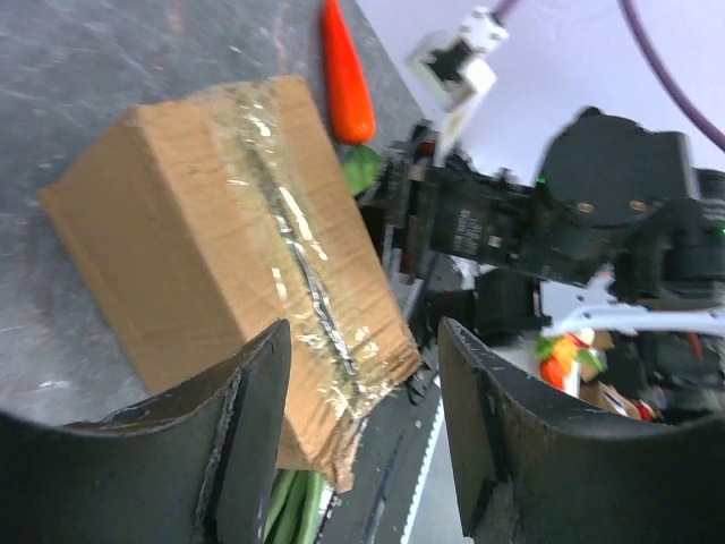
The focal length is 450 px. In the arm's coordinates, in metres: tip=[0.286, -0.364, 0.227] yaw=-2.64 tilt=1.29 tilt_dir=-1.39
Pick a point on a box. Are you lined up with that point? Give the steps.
Box: at (228, 227)
Going straight down, the gripper lands at: (120, 367)
Error right in the picture ≈ -0.007 m (as if seen from straight overhead; perspective puts the point's pixel right of the landing spot)
Error up in the picture ≈ 0.058 m
Picture right, in the arm's axes = (cos(yaw), sin(yaw)) = (cos(-2.64), sin(-2.64)) = (-0.877, -0.481)
Picture up, in the arm's axes = (-sin(yaw), cos(yaw)) = (0.481, -0.877)
Move = error right * picture right + error up * picture up = -0.007 * (-0.877, -0.481) + 0.058 * (0.481, -0.877) = (0.034, -0.047) m
Target = tip + move = (0.286, -0.364) + (0.034, -0.047) = (0.320, -0.411) m
Length of the move = sqrt(0.034^2 + (-0.047)^2) = 0.058 m
Lined up (within 0.02 m)? 0.058 >= 0.02, so no
